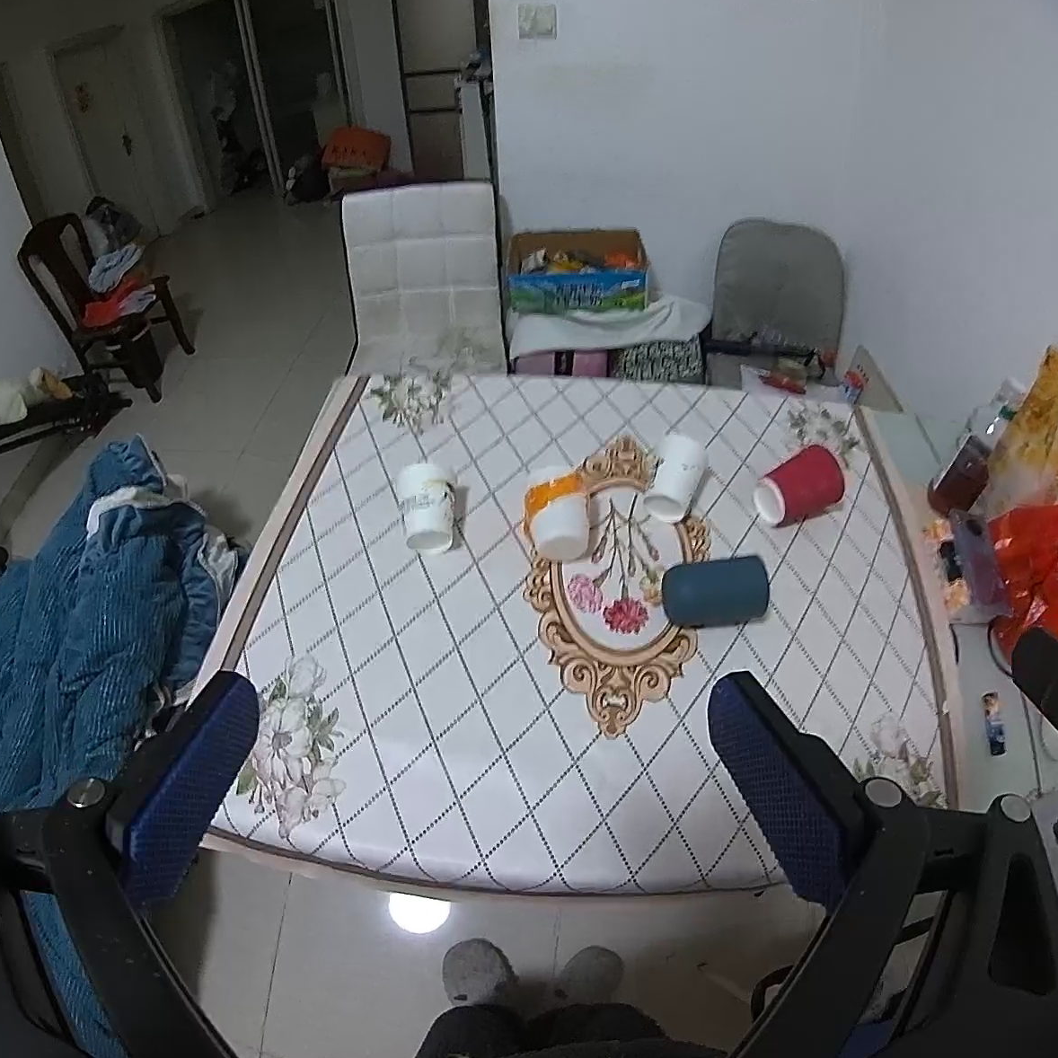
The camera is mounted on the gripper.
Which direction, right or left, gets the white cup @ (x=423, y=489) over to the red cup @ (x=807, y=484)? Right
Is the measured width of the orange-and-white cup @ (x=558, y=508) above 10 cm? No
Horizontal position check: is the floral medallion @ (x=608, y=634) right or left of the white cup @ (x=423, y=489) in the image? Right
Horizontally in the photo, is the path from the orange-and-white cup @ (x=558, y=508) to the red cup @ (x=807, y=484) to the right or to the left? Right
